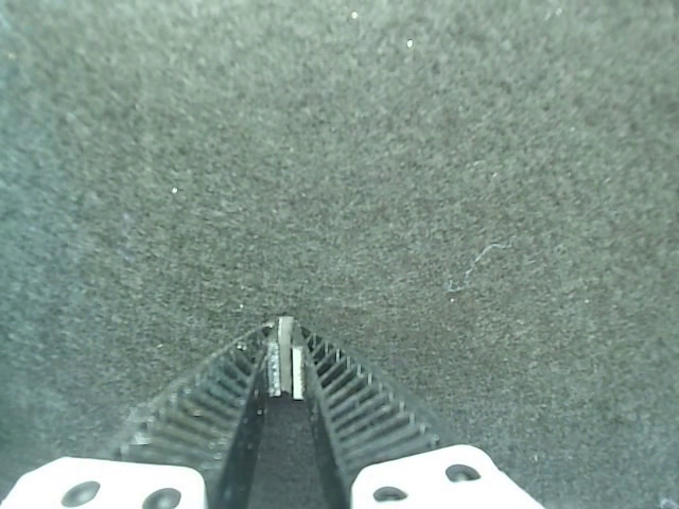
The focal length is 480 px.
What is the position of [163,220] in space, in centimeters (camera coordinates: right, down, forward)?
(-4.9, -0.8, 14.5)

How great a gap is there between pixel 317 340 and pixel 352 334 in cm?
1.0

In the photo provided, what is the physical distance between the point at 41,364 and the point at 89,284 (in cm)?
3.2

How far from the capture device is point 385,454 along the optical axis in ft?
0.322

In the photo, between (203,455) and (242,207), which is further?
(242,207)

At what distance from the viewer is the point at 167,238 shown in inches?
5.75

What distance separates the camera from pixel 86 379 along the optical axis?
0.513 ft

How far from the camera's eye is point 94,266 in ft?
0.484

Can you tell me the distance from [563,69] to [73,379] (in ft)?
0.561

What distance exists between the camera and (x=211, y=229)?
146 millimetres

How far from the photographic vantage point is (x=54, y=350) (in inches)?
6.06

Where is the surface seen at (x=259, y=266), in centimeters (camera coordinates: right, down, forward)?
(-1.9, 0.5, 13.4)

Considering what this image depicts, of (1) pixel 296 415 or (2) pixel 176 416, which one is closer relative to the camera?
(2) pixel 176 416

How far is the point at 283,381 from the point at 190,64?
95 millimetres

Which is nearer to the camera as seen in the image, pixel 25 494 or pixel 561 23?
pixel 25 494

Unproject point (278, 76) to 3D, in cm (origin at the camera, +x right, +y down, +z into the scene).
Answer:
(-1.4, -4.9, 13.7)

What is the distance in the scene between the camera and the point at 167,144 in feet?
0.459

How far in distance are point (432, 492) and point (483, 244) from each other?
0.233 feet

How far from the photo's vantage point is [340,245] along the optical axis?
133 mm

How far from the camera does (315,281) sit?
134mm

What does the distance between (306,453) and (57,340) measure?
3.37 inches
